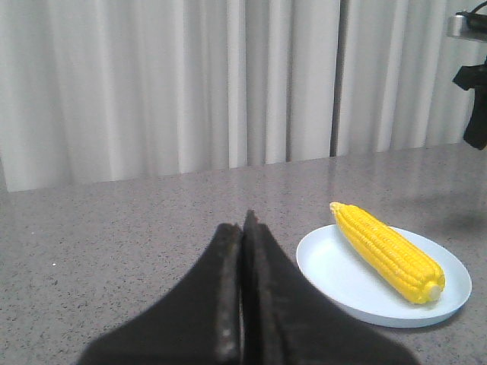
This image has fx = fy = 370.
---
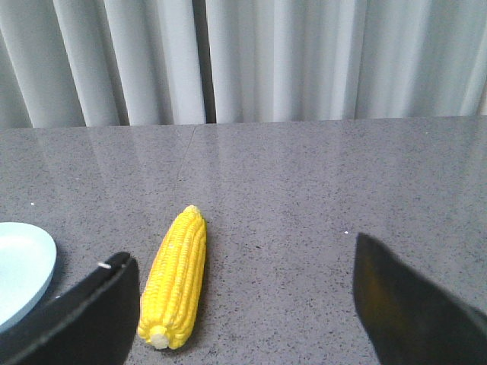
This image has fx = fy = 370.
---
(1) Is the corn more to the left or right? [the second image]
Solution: left
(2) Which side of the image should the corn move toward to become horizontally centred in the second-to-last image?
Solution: left
